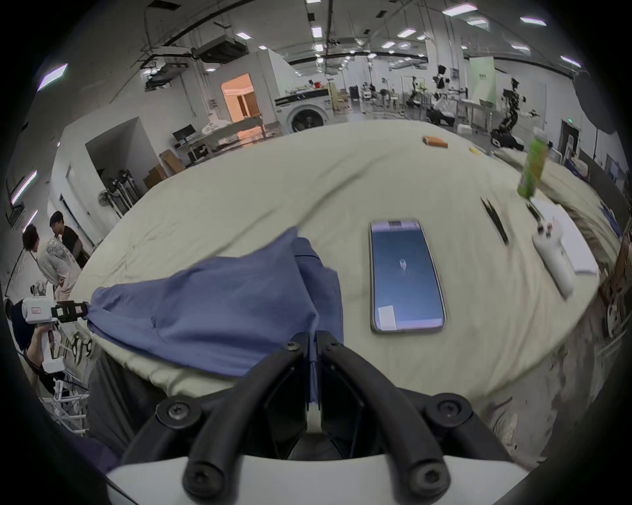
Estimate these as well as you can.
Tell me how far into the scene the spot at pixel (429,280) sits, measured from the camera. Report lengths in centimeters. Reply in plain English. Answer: Around 17.6cm.
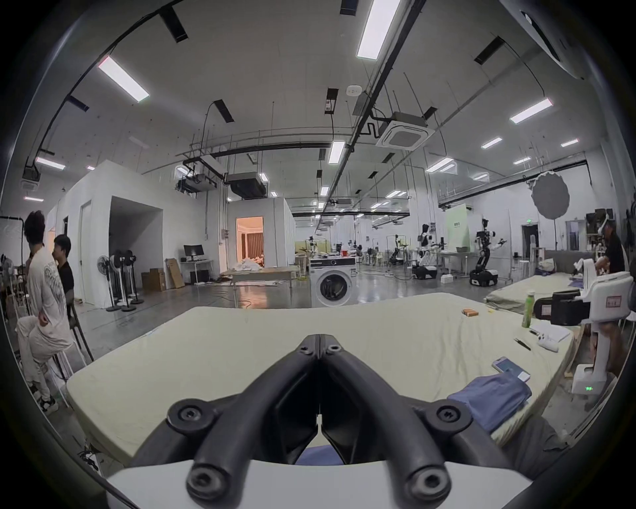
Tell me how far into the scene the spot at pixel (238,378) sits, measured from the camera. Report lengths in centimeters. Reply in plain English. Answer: Around 48.3cm.
